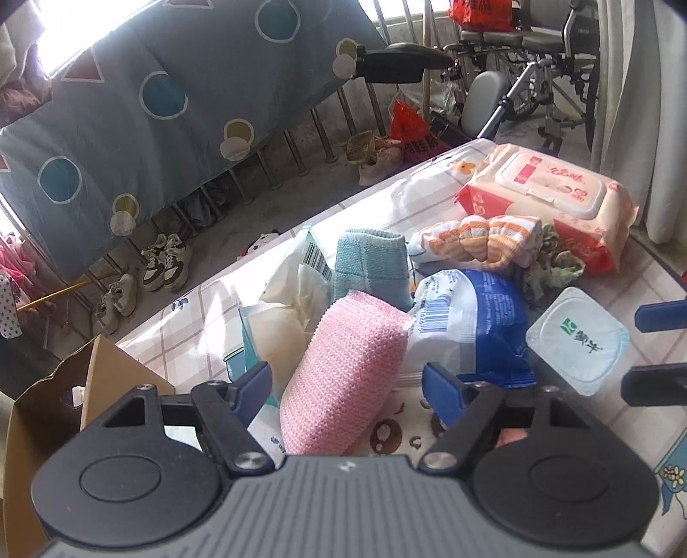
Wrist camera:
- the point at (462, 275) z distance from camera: 216 mm
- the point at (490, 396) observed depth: 90 mm
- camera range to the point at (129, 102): 828 mm
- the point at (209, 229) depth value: 1333 mm
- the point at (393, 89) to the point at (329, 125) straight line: 356 mm
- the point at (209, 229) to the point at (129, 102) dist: 688 mm
